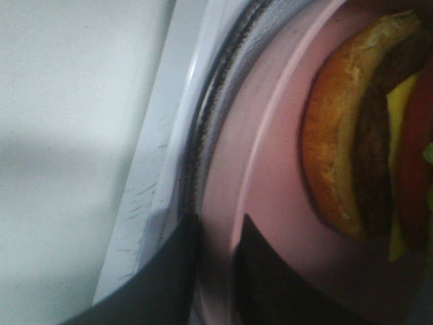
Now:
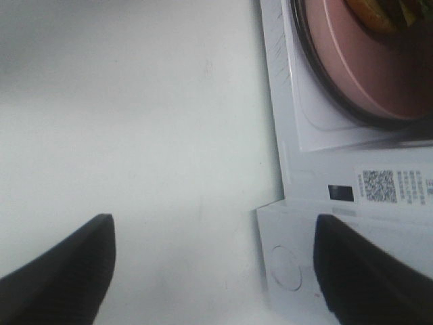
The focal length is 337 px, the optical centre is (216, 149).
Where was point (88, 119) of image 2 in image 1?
out of view
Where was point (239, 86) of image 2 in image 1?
[54, 237]
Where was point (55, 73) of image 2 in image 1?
out of view
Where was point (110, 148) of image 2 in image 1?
out of view
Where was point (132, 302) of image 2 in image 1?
out of view
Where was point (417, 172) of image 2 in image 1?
out of view
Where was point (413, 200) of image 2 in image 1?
out of view
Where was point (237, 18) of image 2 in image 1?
[103, 108]
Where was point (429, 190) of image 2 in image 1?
out of view
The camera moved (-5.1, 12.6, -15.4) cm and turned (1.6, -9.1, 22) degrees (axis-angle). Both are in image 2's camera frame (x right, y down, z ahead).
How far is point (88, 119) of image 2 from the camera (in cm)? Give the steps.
In image 1: out of view, so can't triangulate
Estimated depth ≈ 24.9 cm
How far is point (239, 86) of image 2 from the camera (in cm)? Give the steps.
In image 1: (54, 237)
Lens distortion: small
Without the rotation = (54, 237) rotated by (-1.6, 9.1, -22) degrees = (157, 284)
Parallax in y = 284 − 86 = 198 px
Pixels from centre = 284 − 149 = 135 px
Depth = (focal length × move down − pixels from centre × move ahead) / parallax = (337 × 12.6 − 135 × (-15.4)) / 198 = (4246.2 − (-2079)) / 198 = 6325.2 / 198 = 31.9 cm
